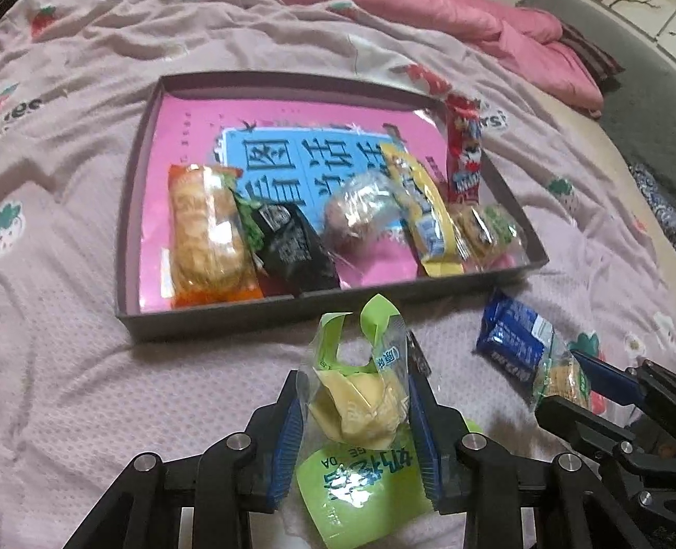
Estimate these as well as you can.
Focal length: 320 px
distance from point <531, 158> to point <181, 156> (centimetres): 38.7
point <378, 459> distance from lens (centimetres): 10.7
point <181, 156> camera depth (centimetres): 20.8
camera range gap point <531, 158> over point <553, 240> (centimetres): 5.3
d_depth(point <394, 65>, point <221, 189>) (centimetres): 18.4
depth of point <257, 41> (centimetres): 31.6
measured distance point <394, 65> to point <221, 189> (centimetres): 32.3
